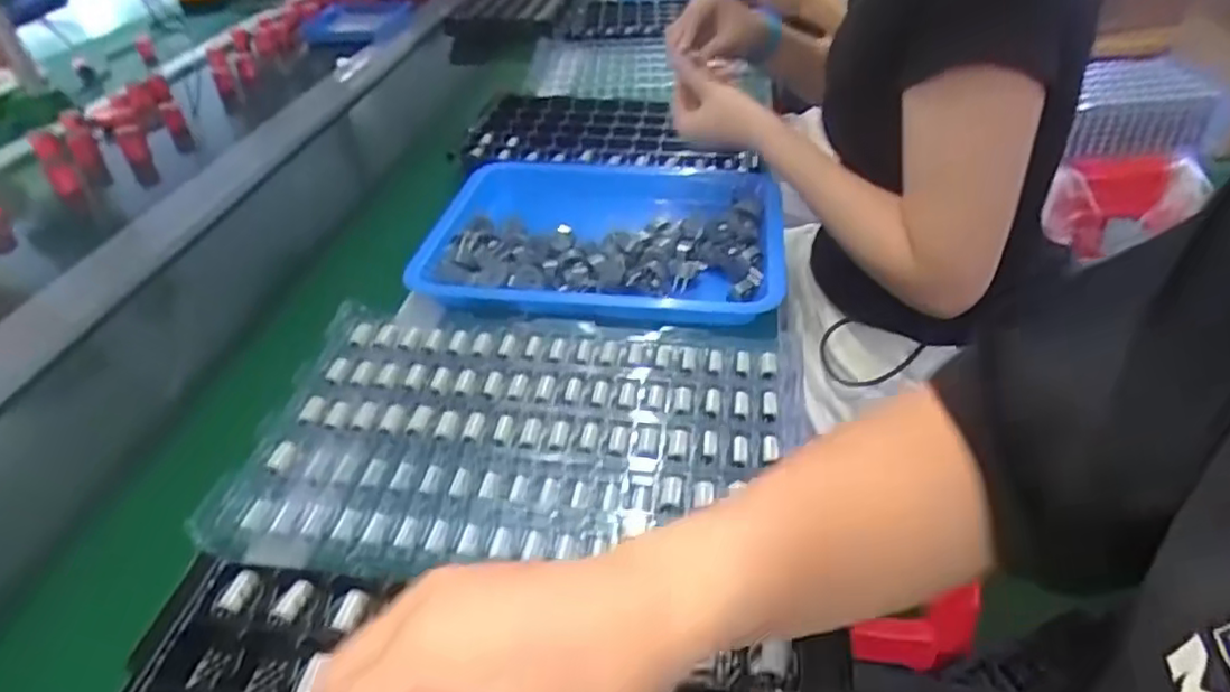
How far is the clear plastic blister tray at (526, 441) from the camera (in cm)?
50.4
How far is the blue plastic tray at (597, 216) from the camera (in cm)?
72.6
